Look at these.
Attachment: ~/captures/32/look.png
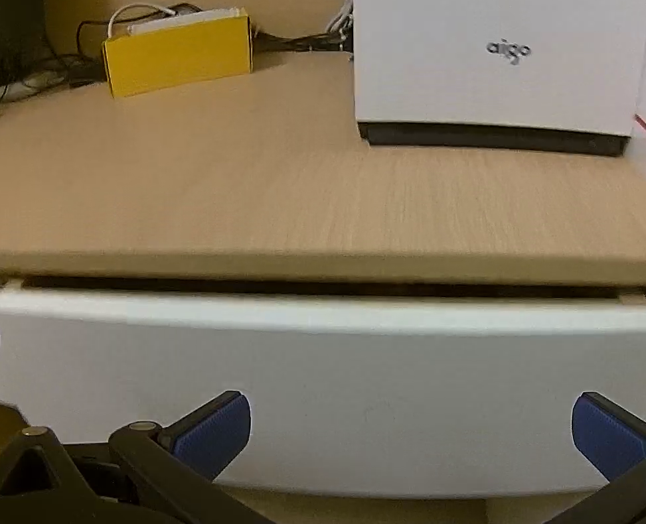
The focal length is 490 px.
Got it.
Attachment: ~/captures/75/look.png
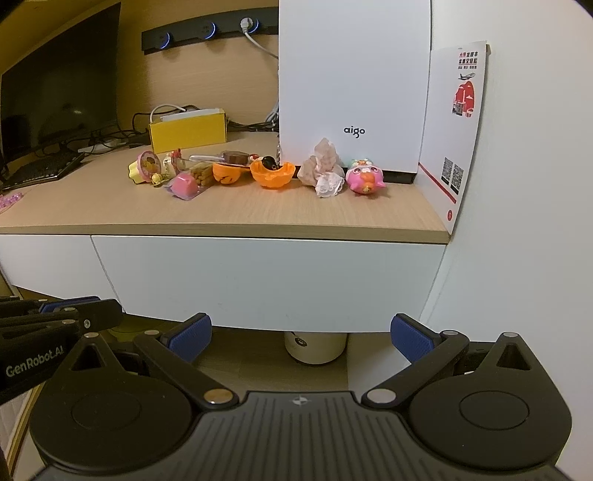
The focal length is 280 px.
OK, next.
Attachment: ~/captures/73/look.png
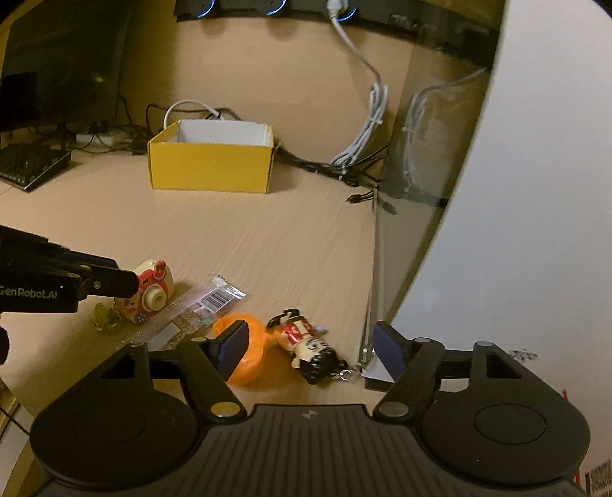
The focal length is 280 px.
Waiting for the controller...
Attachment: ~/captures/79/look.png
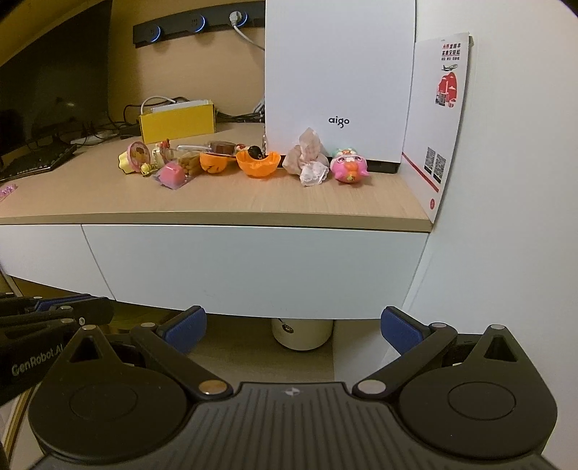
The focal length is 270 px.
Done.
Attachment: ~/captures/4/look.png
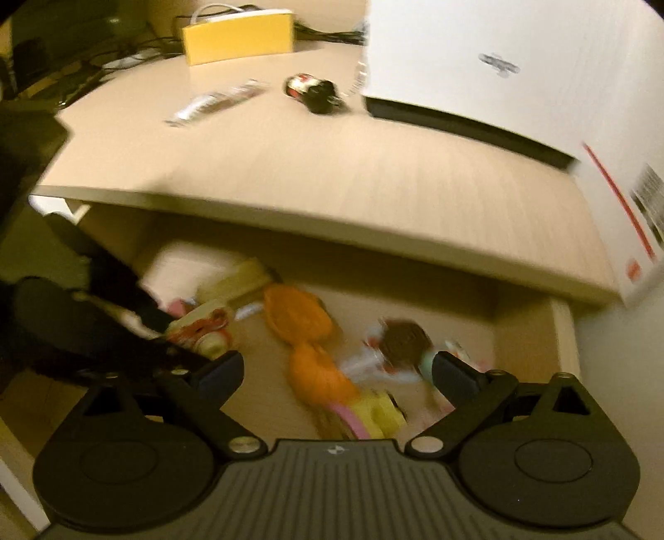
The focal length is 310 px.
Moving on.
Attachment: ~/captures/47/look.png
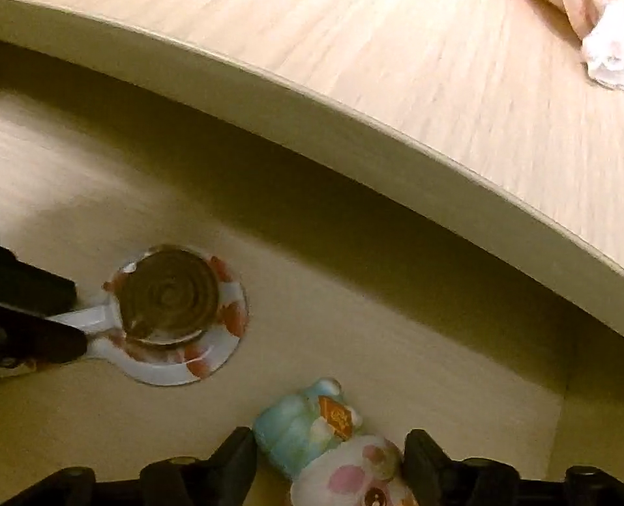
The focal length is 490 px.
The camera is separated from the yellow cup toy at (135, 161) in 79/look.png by 359 mm.
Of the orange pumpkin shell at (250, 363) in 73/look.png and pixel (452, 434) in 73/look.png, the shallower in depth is pixel (452, 434) in 73/look.png.
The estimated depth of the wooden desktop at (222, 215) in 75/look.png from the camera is 296 mm.
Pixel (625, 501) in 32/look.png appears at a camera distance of 57 mm.
